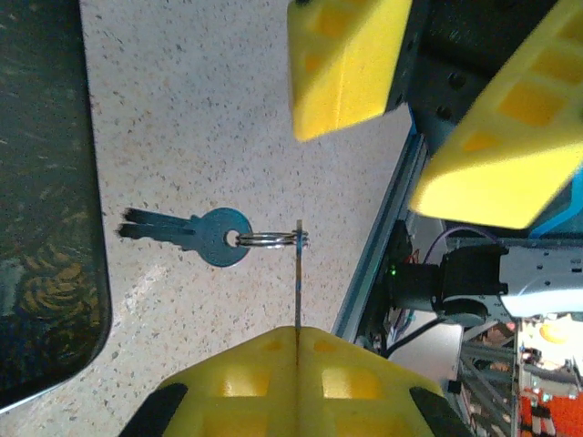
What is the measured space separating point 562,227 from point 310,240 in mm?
590

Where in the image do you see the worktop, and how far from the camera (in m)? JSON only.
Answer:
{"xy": [228, 109], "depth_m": 0.253}

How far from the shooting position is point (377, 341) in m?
0.45

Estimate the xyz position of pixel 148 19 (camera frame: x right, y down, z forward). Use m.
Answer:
(-0.082, -0.114, 0.202)

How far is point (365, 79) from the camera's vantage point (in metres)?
0.11

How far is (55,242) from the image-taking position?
8.5cm

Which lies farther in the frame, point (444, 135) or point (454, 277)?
point (444, 135)

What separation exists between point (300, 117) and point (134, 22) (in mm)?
156

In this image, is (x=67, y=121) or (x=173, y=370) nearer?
(x=67, y=121)

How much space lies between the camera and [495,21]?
11.9 cm

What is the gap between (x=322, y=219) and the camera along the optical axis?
14.05 inches

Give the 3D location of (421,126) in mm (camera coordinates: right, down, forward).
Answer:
(236, -167, 642)

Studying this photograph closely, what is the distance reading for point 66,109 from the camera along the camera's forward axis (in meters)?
0.09

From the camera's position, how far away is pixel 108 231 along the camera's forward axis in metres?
0.18

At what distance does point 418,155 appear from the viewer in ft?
2.04

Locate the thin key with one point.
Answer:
(299, 273)

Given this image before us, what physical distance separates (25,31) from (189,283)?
16.5 centimetres

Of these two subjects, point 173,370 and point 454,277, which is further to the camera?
point 454,277

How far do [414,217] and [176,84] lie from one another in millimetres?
482
